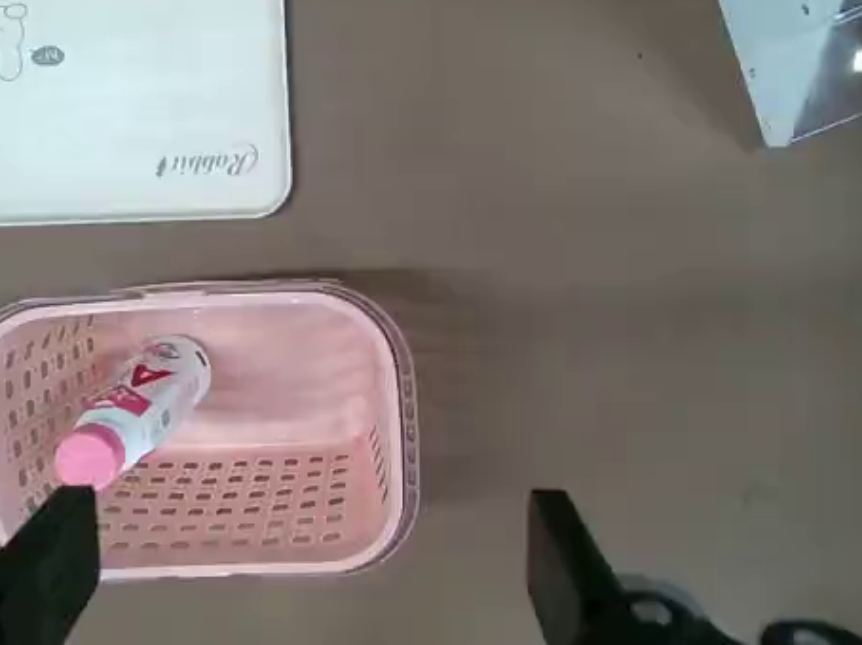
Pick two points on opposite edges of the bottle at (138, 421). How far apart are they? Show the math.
Actual span: about 5.3 cm
Endpoints: (106, 390), (160, 443)
Apparent span = sqrt((160 - 106)^2 + (443 - 390)^2) = 76 px
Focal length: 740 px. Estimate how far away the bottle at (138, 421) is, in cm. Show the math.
Distance = focal length * actual span / apparent span = 740 * 5.3 / 76 = 51.6 cm
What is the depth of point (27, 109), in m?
0.62
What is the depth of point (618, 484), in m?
0.65
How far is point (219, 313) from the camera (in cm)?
63.8
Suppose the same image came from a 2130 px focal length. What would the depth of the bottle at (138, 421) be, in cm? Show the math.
Distance = focal length * actual span / apparent span = 2130 * 5.3 / 76 = 148.5 cm
